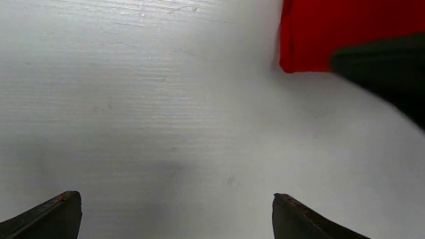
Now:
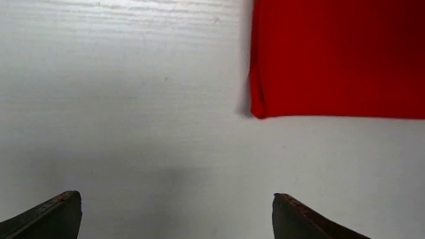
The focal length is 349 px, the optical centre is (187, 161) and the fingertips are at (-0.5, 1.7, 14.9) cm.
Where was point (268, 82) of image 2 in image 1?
[300, 33]
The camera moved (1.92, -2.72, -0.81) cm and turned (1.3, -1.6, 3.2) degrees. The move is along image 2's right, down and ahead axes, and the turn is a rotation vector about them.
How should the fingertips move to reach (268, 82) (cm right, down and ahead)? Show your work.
In image 1: (300, 33)
Lens distortion: small
Without the rotation = (300, 33) rotated by (-1.3, 1.6, -3.2) degrees = (303, 34)
Parallax in y = 34 − 82 = -48 px
Pixels from centre = 34 − 161 = -127 px
Depth = (focal length × move down − pixels from centre × move ahead) ÷ parallax = (349 × (-2.72) − (-127) × (-0.81)) ÷ (-48) = (-949.28 − 102.87) ÷ (-48) = -1052.15 ÷ (-48) = 21.9 cm
Right of the camera = (x − centre x) × depth ÷ focal length = (268 − 187) × 21.9 ÷ 349 = 5.1 cm
Down from the camera = (y − centre y) × depth ÷ focal length = (82 − 161) × 21.9 ÷ 349 = -5.0 cm
Offset = (right, down, depth) − fingertips = (5.1, -5.0, 21.9) − (-0.5, 1.7, 14.9) = (5.6, -6.7, 7.0) cm
If I closed now, would that point be between the fingertips? no
